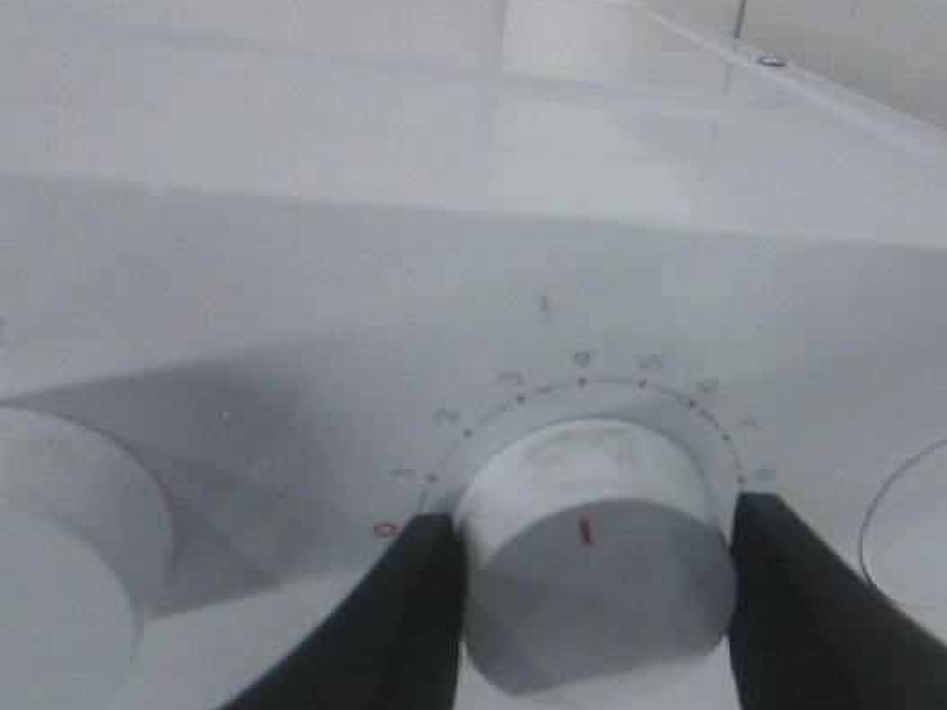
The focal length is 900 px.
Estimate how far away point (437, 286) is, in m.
0.111
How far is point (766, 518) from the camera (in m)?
0.109
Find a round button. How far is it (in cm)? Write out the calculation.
Position in the image: (601, 588)
Edge pixels: (589, 422), (605, 703)
Span in pixels = √((605 − 589)² + (703 − 422)²) = 281 px
Actual span ≈ 3.7 cm
Distance = focal length × actual span ÷ span in pixels = 900 × 3.7 ÷ 281 = 11.9 cm
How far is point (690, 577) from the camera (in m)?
0.112
